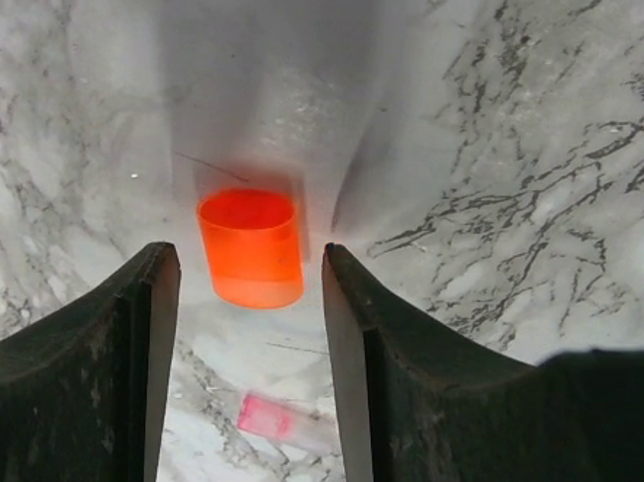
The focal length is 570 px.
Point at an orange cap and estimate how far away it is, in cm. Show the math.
Pixel: (247, 224)
Edges: (244, 189), (256, 309)
Size in pixels = sqrt((256 - 244)**2 + (309 - 189)**2) = 121 px
Real size ~ 3.3 cm
Distance = focal length * real size / size in pixels = 570 * 3.3 / 121 = 15.5 cm
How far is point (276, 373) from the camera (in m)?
0.21
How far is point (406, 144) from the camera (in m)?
0.13
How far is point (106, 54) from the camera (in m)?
0.13
